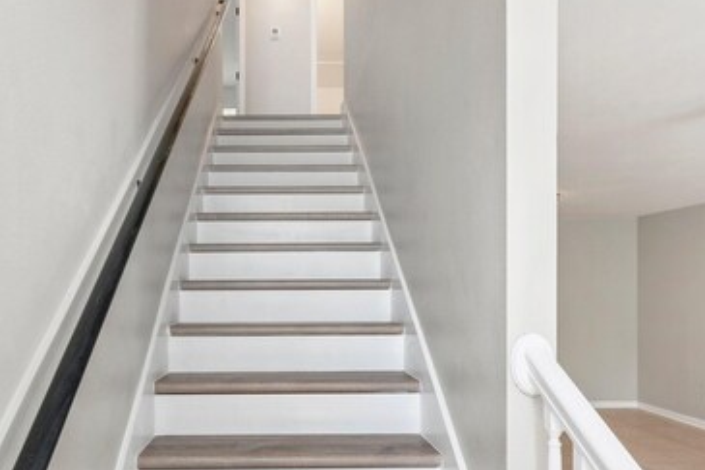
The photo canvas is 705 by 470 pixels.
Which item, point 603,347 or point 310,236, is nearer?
point 310,236

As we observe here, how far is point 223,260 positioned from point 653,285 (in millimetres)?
6373

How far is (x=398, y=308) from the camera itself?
91.5 inches

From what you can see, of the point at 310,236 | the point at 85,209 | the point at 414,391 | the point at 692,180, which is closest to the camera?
the point at 85,209

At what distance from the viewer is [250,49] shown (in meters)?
6.86

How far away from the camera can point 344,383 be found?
1.90 meters

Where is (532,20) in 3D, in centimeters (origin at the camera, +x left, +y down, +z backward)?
(-37, -45, -137)

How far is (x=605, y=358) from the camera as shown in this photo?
25.1 feet

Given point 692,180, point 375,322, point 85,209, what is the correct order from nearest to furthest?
point 85,209 → point 375,322 → point 692,180

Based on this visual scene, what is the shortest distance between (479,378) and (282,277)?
4.25 feet

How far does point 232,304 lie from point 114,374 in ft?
2.91

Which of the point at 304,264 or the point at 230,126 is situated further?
the point at 230,126

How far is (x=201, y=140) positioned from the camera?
3380mm

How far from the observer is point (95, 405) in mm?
1270

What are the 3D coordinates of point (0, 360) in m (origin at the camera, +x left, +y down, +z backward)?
(0.59, 0.21, -0.90)

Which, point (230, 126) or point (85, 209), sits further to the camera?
point (230, 126)

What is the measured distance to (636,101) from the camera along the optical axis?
3.42 meters

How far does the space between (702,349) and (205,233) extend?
5922 millimetres

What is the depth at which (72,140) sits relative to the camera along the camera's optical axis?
129 cm

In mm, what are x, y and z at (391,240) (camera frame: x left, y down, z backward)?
(-153, 34, -2598)

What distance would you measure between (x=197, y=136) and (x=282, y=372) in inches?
65.2

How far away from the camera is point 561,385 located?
1.21 metres

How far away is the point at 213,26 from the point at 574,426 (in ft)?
10.4
